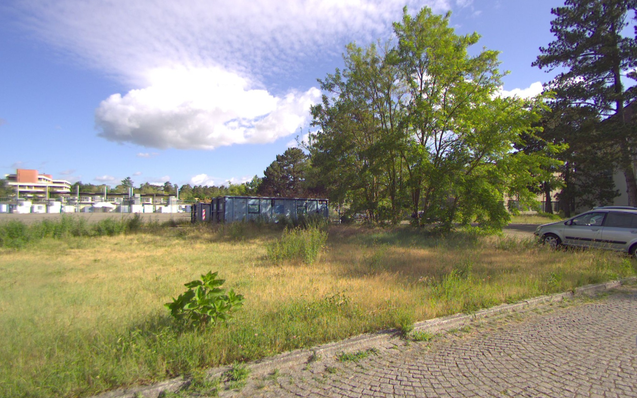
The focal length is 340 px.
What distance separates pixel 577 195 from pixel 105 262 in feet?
212

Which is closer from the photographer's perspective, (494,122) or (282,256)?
(282,256)

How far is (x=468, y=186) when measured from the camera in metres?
12.0

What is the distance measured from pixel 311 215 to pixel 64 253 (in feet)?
33.8

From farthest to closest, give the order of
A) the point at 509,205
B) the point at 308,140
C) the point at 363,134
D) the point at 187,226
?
the point at 308,140
the point at 363,134
the point at 187,226
the point at 509,205

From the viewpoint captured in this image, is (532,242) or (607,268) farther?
(532,242)

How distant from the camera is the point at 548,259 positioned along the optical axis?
28.2 feet

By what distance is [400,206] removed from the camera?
17.1m

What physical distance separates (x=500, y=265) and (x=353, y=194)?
1024 cm

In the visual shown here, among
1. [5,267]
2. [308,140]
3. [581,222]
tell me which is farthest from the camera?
[308,140]

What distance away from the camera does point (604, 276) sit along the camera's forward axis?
23.8 ft

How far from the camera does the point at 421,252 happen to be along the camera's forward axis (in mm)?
9975

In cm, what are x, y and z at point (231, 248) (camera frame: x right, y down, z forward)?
(-281, 155, 1104)

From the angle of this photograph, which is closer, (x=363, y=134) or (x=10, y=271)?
(x=10, y=271)

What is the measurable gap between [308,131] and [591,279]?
16262 mm

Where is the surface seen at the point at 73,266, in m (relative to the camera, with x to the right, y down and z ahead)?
(-5.80, 1.54, 8.15)

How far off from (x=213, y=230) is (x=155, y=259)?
6.22m

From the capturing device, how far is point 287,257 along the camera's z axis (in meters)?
8.71

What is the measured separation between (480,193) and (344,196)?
7492mm

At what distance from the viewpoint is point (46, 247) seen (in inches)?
437

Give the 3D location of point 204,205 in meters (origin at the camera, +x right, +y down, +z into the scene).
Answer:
(-8.12, 0.46, 24.39)

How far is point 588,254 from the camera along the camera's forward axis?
7379mm

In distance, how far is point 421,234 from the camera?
43.2ft
